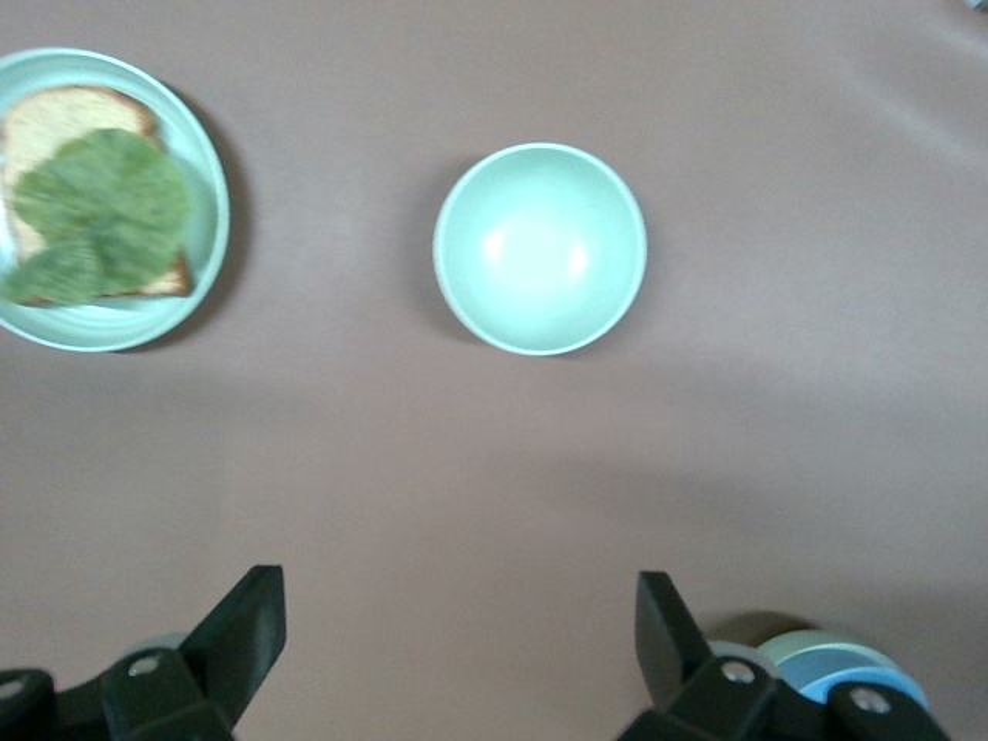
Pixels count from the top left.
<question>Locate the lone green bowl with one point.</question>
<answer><539, 249></answer>
